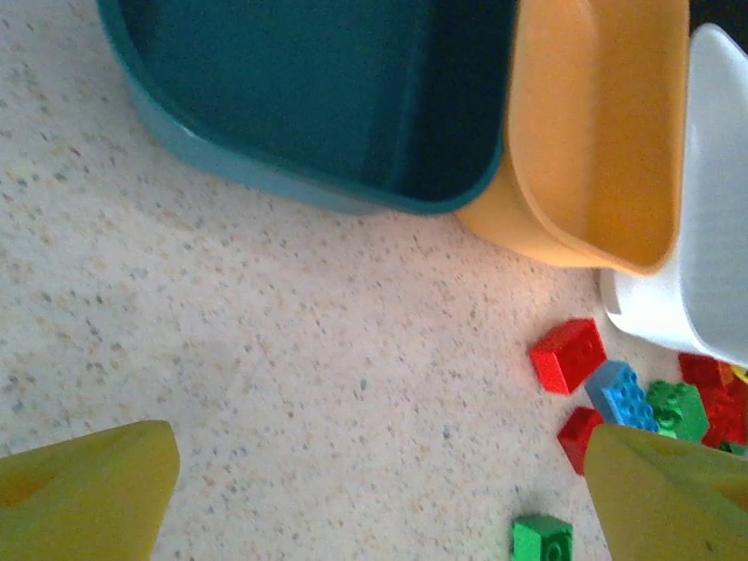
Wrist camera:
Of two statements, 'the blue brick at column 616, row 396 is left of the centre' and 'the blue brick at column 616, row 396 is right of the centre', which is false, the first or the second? The first
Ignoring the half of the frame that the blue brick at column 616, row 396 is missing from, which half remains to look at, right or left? Right
